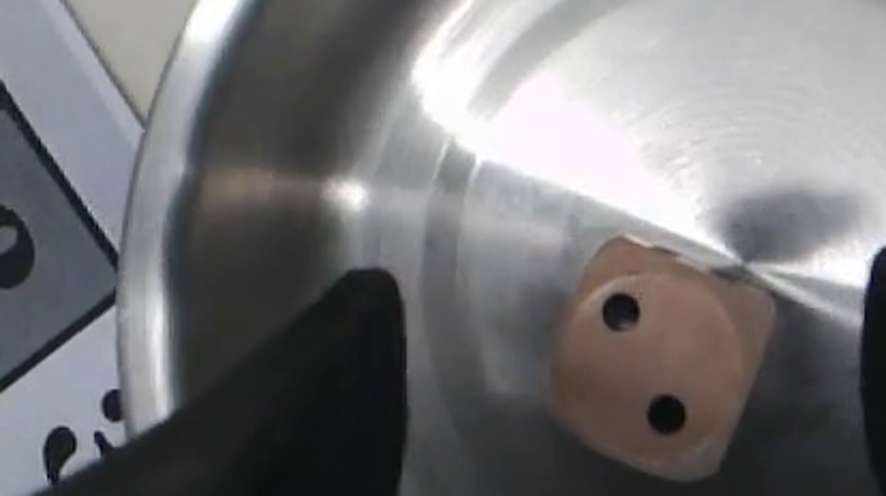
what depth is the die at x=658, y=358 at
About 14.9 centimeters.
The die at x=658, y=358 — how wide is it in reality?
Roughly 2.8 centimeters.
